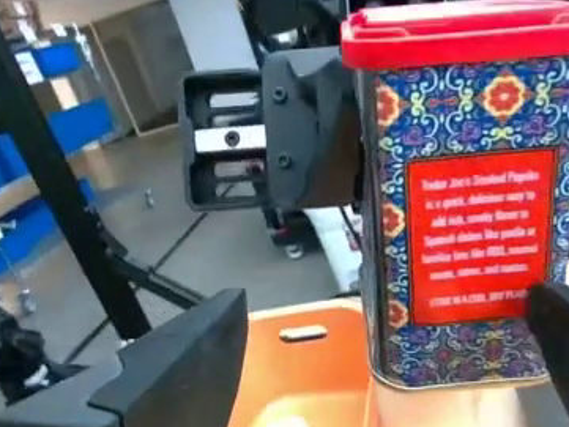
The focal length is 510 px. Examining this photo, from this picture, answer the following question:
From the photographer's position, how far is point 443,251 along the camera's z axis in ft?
0.345

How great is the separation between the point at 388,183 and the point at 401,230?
0.011 meters

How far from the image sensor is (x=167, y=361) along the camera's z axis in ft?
0.240

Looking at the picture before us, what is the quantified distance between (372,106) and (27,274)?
4.320m

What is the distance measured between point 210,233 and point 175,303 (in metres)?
3.159

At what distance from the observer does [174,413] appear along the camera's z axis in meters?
0.073

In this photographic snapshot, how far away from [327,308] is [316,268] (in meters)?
2.232

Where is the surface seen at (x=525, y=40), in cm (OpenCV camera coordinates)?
(4.2, -3.0, 8.5)

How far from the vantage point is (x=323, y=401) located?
0.615 m

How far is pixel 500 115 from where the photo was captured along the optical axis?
93 millimetres

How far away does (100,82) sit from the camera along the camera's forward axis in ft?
16.254

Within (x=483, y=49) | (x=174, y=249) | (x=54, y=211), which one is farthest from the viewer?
(x=174, y=249)

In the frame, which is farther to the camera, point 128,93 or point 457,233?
point 128,93

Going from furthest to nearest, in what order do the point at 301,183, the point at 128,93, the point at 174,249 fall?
the point at 128,93
the point at 174,249
the point at 301,183

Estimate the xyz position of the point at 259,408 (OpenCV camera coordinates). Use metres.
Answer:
(-0.029, 0.239, 0.628)

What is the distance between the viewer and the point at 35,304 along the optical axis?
3703mm

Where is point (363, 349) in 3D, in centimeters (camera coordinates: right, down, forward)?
(9.2, 15.6, 58.1)

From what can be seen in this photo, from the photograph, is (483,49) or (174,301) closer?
(483,49)

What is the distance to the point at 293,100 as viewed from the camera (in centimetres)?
18.1

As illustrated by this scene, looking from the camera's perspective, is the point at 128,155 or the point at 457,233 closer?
the point at 457,233

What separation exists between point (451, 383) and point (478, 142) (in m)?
0.060

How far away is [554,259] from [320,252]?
112.42 inches

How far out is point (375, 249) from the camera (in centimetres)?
10.8
